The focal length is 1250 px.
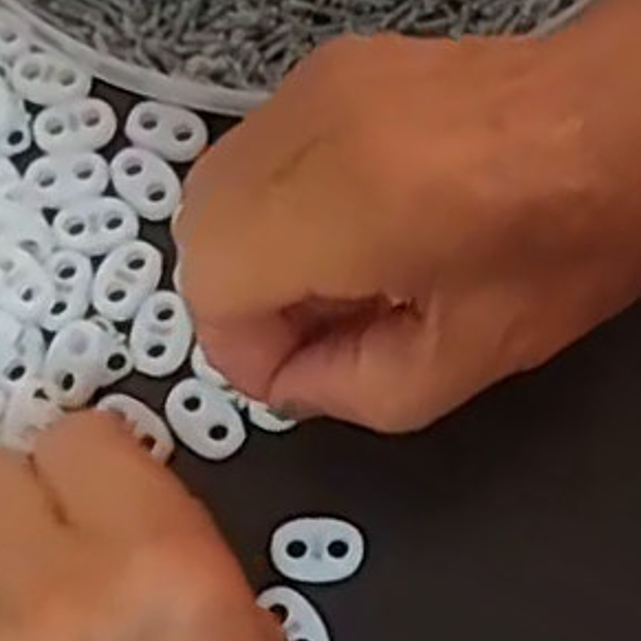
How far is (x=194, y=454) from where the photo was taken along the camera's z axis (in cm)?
31.9

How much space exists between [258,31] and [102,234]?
7.2 centimetres

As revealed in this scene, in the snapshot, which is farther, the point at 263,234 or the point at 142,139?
the point at 142,139

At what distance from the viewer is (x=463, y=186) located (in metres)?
0.216

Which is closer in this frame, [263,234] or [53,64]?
[263,234]

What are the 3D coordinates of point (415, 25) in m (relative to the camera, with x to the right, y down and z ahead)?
(0.027, -0.084, 0.357)

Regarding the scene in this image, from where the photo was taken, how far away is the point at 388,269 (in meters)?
0.221

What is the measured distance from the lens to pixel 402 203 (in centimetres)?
21.4

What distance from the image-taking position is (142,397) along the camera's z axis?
323 mm

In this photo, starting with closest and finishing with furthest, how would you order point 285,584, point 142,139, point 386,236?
point 386,236 → point 285,584 → point 142,139

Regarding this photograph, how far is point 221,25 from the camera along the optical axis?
349 mm

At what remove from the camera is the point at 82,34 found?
0.356 m

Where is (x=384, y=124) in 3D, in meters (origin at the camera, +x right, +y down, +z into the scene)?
(0.011, -0.034, 0.220)

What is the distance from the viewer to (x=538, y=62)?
0.776 ft

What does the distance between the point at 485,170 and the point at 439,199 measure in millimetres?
10

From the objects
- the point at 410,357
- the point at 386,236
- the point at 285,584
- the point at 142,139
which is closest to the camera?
the point at 386,236

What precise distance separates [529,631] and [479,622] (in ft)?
0.044

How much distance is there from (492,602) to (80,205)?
0.500 ft

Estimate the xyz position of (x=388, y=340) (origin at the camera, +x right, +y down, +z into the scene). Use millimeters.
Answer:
(13, 4, 245)

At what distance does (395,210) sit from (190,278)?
4.8 cm

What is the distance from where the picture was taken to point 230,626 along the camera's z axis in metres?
0.237

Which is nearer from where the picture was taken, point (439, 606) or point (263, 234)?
point (263, 234)
